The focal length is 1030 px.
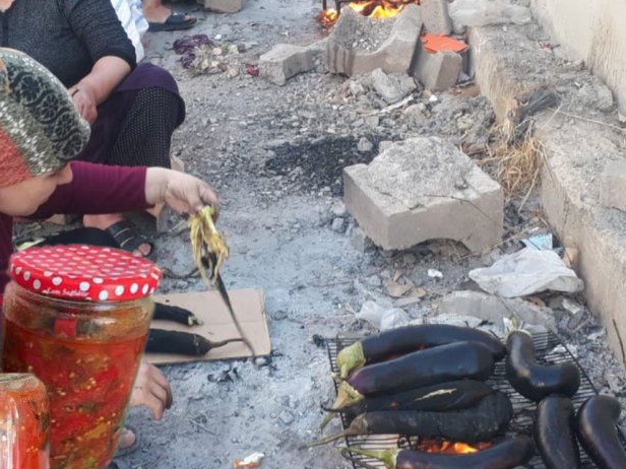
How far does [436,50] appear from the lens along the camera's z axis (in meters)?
5.96

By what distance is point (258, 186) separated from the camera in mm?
5086

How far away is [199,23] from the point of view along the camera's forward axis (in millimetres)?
7370

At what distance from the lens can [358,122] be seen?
18.8ft

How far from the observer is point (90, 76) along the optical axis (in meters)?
4.30

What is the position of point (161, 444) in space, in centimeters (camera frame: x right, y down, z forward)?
(-50, 69, 336)

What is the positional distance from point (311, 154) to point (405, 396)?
2346 millimetres

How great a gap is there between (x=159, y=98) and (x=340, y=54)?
6.51 ft

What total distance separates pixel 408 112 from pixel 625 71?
133 cm

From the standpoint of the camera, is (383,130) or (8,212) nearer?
(8,212)

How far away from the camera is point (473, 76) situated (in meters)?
5.92

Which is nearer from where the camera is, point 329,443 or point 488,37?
point 329,443

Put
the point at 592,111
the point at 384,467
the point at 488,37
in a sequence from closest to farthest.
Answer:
the point at 384,467 → the point at 592,111 → the point at 488,37

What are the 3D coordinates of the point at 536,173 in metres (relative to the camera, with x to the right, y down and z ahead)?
(1.00, -0.28, 4.70)

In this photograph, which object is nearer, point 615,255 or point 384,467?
point 384,467

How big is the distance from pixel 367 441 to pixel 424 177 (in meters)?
1.44

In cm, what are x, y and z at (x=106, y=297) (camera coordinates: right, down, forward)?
(-35, 11, 175)

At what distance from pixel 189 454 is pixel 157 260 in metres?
1.34

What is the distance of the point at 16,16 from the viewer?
4.37 m

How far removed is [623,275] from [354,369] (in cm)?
102

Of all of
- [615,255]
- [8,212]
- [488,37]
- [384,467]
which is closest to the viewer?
[8,212]

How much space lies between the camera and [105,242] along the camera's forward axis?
13.1 feet

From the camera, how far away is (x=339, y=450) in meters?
3.25
